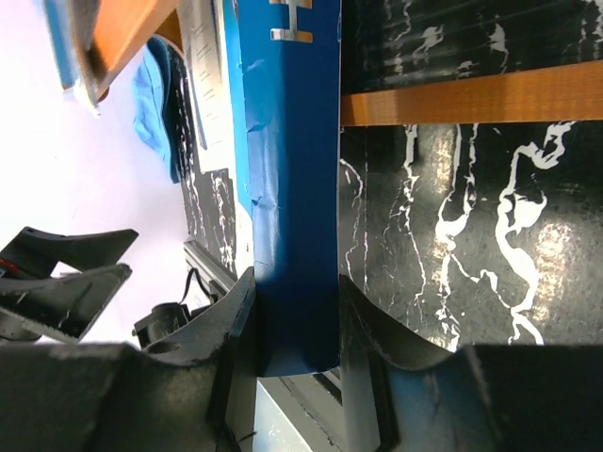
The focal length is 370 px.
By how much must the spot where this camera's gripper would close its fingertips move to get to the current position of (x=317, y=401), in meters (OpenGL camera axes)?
(0.016, -0.183, -0.284)

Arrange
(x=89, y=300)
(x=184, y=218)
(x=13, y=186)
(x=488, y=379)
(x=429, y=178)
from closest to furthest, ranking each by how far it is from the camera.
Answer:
(x=488, y=379) → (x=429, y=178) → (x=89, y=300) → (x=13, y=186) → (x=184, y=218)

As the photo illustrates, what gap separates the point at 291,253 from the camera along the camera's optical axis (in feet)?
0.39

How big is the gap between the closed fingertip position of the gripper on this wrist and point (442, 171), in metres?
0.12

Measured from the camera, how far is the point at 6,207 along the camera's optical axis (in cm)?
68.7

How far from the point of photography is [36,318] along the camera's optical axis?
323 mm

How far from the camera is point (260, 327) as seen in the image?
0.12 meters

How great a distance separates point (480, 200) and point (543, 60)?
0.07 m

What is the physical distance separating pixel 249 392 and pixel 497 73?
18.0 cm

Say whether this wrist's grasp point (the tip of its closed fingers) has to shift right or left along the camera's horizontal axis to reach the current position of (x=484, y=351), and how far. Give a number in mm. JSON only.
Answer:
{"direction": "right", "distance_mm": 20}

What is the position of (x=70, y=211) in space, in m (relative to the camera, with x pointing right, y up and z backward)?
(-0.478, 0.038, -0.743)

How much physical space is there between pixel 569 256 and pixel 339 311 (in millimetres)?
121

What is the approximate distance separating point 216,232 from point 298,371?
21.13 inches

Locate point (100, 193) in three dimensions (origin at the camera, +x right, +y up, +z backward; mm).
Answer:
(-427, 76, -762)

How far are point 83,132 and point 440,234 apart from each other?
2.423 feet

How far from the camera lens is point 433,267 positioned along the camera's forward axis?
9.51 inches

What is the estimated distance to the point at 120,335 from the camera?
34.20 inches

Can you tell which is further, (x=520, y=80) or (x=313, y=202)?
(x=520, y=80)

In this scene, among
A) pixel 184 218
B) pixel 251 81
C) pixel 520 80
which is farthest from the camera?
pixel 184 218

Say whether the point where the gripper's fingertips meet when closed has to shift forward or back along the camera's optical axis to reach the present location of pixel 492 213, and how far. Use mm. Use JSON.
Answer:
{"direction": "forward", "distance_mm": 49}

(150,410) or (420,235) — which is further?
(420,235)

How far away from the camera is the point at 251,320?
0.11 metres

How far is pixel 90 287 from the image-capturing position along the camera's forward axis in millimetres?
343

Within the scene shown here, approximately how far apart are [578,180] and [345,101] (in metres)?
0.14

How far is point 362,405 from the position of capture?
0.09m

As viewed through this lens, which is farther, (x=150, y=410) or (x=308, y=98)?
(x=308, y=98)

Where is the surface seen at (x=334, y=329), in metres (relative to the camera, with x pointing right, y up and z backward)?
(0.010, -0.034, -0.125)
